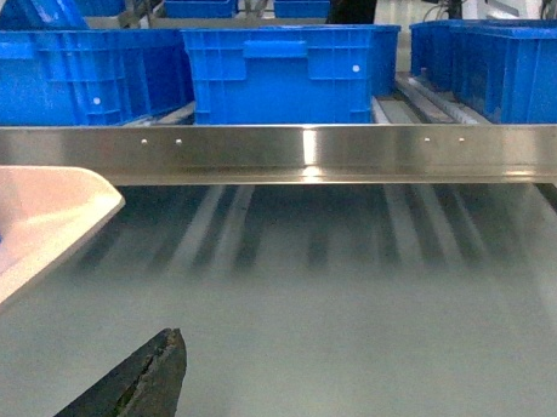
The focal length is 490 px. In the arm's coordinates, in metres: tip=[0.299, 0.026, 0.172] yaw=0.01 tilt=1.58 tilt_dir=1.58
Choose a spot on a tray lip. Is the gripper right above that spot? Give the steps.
Tray lip: at (24, 222)
Where the gripper would land: below the picture
Offset right in the picture ~ -0.231 m
Offset up in the picture ~ 0.219 m
Picture right, in the arm's axes = (cos(yaw), sin(yaw)) = (cos(0.01), sin(0.01)) = (1.000, 0.010)
Picture up, in the arm's axes = (-sin(yaw), cos(yaw)) = (-0.010, 1.000)
Move = offset right * picture right + offset up * picture up = -0.231 * (1.000, 0.010) + 0.219 * (-0.010, 1.000) = (-0.233, 0.217) m
New position = tip + move = (0.299, 0.026) + (-0.233, 0.217) = (0.066, 0.243) m
Length of the move = sqrt((-0.233)**2 + 0.217**2) = 0.318 m
Lined up (within 0.02 m)? 0.318 >= 0.02, so no
